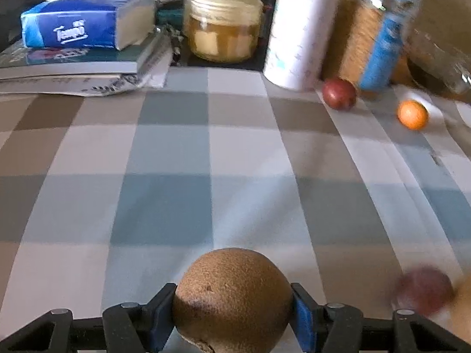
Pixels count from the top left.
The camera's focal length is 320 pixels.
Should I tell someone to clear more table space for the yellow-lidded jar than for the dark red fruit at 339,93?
Yes
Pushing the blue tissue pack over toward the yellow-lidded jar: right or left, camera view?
Right
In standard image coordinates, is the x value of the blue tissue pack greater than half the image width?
No
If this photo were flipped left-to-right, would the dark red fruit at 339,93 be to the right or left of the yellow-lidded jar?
Left
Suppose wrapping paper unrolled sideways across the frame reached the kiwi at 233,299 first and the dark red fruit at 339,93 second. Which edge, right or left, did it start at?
Left
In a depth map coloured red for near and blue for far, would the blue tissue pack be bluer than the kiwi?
Yes
